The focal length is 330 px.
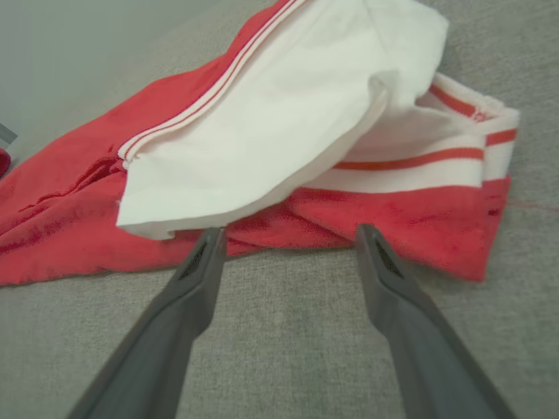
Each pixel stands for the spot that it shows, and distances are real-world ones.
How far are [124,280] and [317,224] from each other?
12.1 centimetres

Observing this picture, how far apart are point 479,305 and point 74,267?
21.2 cm

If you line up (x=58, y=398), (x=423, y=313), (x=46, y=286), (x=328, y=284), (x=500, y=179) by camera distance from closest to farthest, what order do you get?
(x=423, y=313), (x=500, y=179), (x=328, y=284), (x=58, y=398), (x=46, y=286)

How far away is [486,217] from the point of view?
9.9cm

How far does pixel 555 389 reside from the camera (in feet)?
0.268

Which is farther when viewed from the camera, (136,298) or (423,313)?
(136,298)

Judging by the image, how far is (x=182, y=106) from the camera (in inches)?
7.69

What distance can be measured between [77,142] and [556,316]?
280 millimetres

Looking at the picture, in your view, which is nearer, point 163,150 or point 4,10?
point 163,150

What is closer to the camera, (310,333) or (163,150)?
(310,333)

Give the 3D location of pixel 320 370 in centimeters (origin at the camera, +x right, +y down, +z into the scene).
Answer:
(1.4, 5.5, 11.3)

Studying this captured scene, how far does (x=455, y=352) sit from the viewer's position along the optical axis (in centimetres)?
6.4

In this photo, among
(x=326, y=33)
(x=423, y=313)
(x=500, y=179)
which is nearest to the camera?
(x=423, y=313)

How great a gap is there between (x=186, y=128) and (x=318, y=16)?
0.281ft

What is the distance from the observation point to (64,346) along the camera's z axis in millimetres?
187

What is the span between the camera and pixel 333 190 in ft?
0.414

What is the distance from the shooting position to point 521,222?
10.3 cm

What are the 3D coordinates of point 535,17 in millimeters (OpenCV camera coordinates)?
(110, -83, 138)

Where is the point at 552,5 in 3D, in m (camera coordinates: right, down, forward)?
(0.118, -0.088, 0.137)

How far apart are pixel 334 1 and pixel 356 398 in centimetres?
16.3

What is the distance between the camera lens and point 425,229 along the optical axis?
0.347 ft

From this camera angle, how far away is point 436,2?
0.573ft

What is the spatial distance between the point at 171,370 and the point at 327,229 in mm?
74
